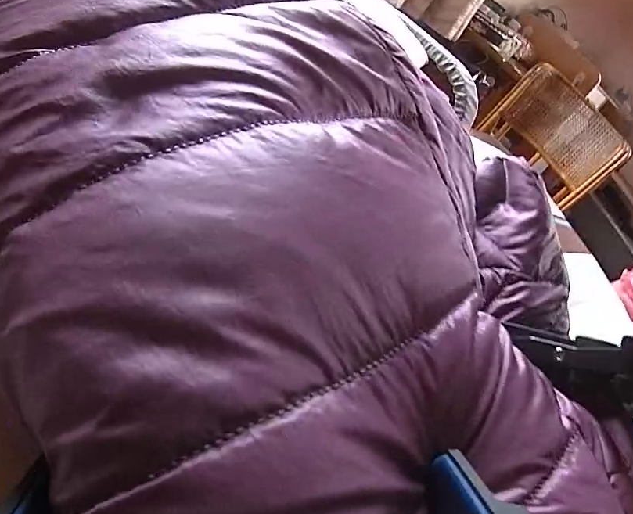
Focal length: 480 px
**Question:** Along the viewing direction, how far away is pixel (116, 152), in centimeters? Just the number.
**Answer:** 10.3

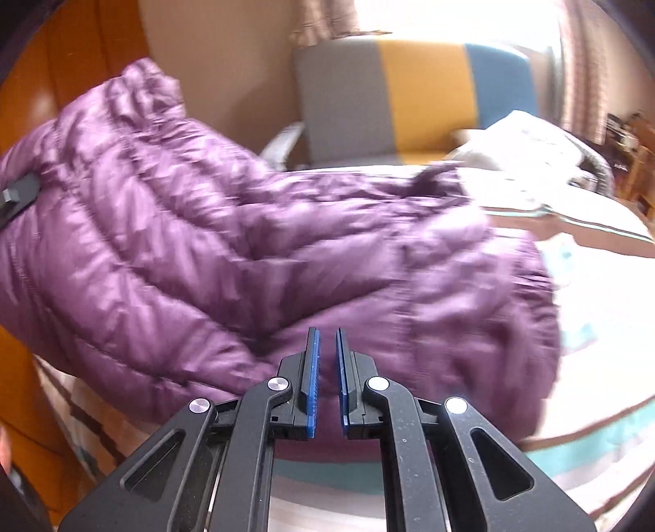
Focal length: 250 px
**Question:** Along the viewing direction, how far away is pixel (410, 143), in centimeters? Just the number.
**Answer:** 87.7

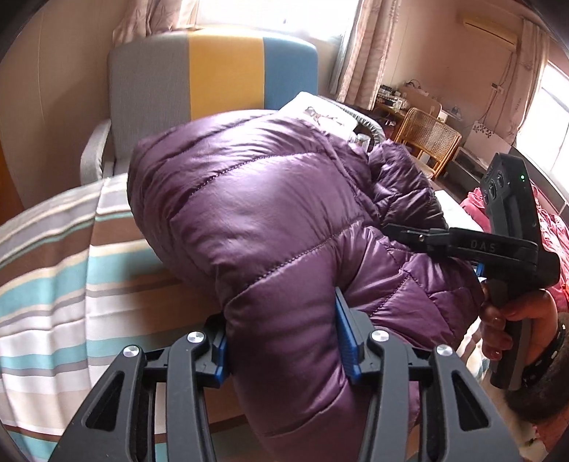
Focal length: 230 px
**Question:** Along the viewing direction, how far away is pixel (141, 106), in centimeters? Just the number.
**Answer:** 70.1

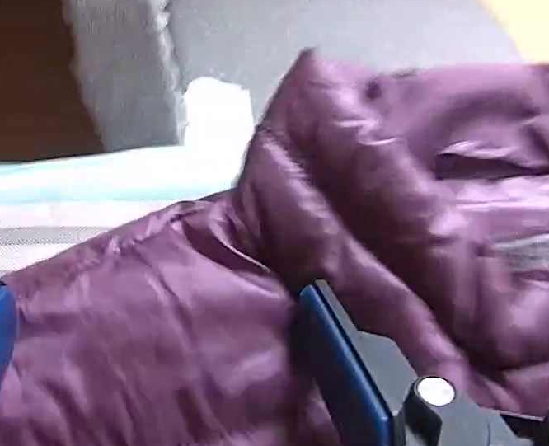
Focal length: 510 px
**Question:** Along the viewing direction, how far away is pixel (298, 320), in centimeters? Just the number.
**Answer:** 11.2

